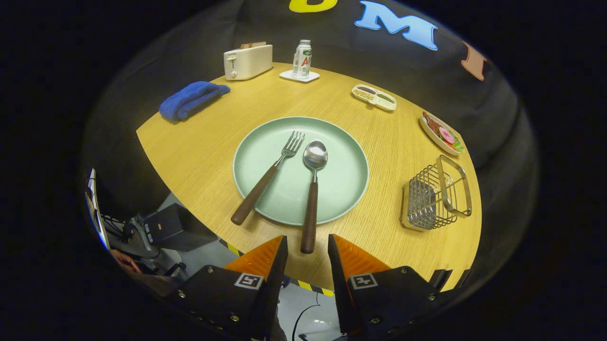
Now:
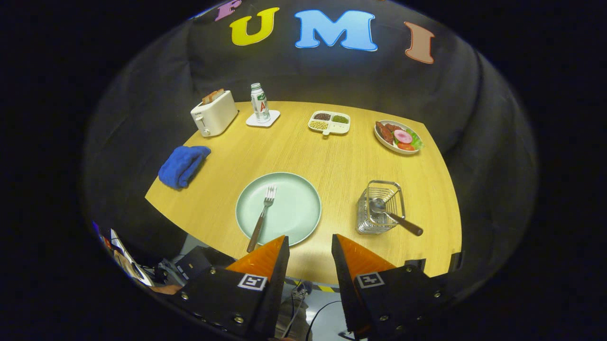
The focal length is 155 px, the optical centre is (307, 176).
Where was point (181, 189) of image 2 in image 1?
[177, 122]
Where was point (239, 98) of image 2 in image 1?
[277, 59]
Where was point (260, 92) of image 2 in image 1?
[308, 47]
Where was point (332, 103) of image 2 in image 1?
[375, 84]
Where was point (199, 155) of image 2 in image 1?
[215, 89]
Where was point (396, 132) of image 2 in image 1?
[441, 129]
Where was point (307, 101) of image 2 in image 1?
[349, 75]
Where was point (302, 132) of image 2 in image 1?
[343, 95]
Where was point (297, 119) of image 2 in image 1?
[338, 84]
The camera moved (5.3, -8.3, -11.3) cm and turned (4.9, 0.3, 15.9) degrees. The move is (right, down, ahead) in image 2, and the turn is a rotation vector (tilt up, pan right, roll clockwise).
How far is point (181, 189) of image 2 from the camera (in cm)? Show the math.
In image 1: (177, 122)
Lens distortion: too large to triangulate
Depth ≈ 39.5 cm
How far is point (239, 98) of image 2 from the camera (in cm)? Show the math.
In image 1: (277, 59)
Lens distortion: too large to triangulate
Depth ≈ 80.2 cm
